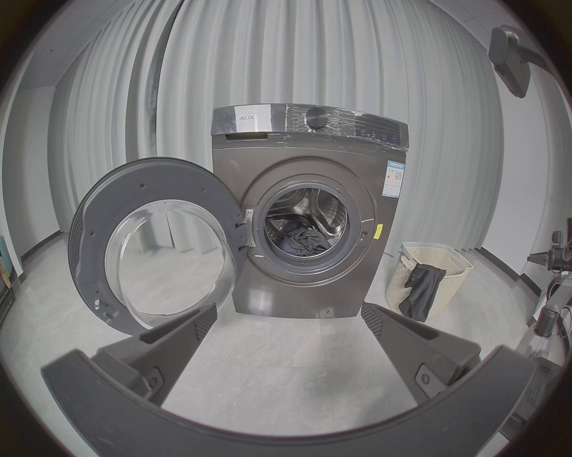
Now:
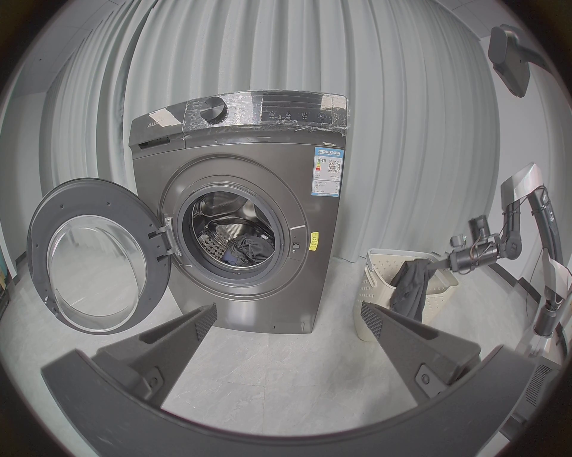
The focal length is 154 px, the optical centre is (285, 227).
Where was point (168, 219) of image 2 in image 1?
[249, 210]
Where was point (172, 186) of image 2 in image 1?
[260, 179]
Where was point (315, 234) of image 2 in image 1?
[380, 225]
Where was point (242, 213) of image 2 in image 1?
[293, 209]
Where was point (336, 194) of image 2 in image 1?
[397, 195]
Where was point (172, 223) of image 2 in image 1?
[253, 215]
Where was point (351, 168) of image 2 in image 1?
hidden
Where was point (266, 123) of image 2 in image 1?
[359, 138]
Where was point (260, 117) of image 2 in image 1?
[354, 133]
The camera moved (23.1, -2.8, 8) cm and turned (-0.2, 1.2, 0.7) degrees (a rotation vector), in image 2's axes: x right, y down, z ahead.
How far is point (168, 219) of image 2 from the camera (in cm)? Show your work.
In image 1: (249, 210)
Lens distortion: too large to triangulate
Depth ~ 40.3 cm
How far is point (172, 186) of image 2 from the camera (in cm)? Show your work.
In image 1: (260, 179)
Lens distortion: too large to triangulate
Depth ~ 36.1 cm
